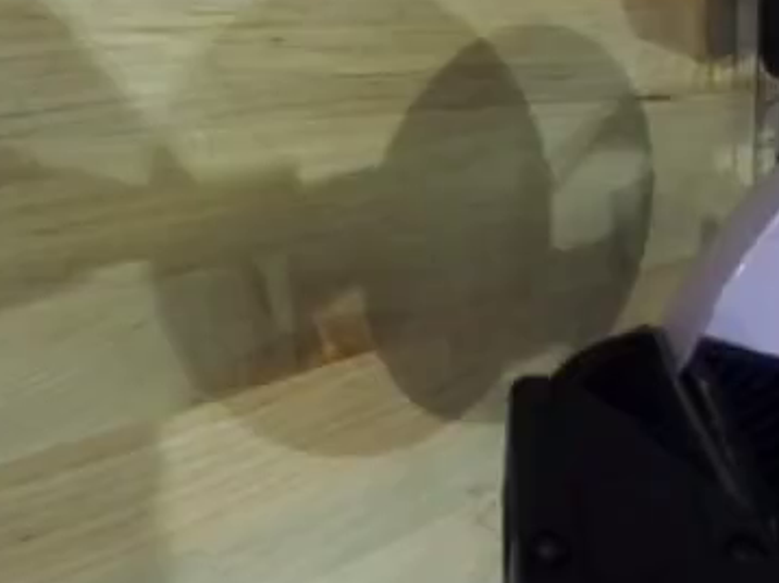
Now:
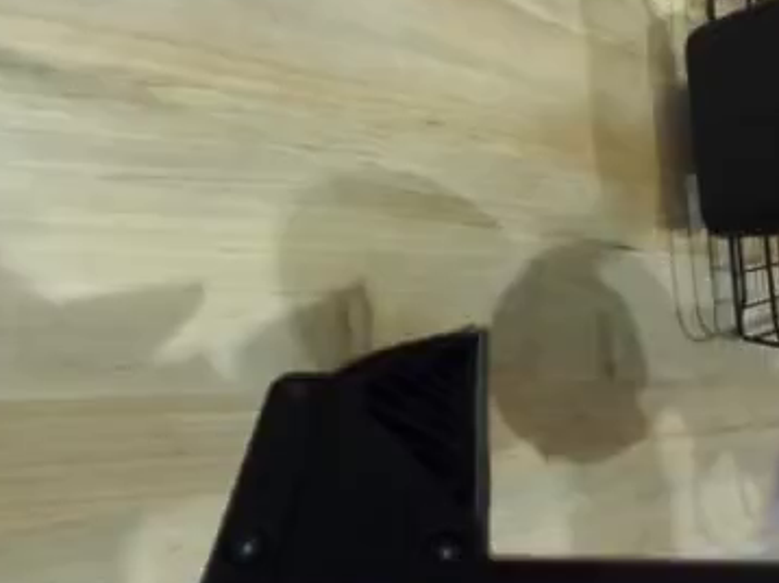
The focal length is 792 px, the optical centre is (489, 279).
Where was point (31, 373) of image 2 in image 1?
out of view
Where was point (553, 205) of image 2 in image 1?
[561, 56]
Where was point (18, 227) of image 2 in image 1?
out of view
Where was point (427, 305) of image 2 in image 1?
[384, 239]
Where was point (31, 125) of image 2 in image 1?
out of view
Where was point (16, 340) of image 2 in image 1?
out of view
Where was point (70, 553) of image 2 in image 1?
out of view
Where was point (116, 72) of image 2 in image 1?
out of view
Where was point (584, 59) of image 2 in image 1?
out of view
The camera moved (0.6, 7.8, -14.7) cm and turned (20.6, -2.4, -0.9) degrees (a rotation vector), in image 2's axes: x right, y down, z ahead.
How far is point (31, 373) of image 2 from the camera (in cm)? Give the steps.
In image 1: out of view, so can't triangulate
Depth by eye ≈ 31.0 cm
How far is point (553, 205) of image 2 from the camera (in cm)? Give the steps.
In image 1: (561, 56)
Lens distortion: small
Corrected for the turn = (561, 56) rotated by (-20.6, 2.4, 0.9) degrees = (593, 348)
Parallax in y = 348 - 205 = 143 px
Pixels from centre = 348 - 279 = 69 px
Depth = (focal length * move down - pixels from centre * move ahead) / parallax = (792 * 7.8 - 69 * (-14.7)) / 143 = (6177.6 - (-1014.3)) / 143 = 7191.9 / 143 = 50.3 cm
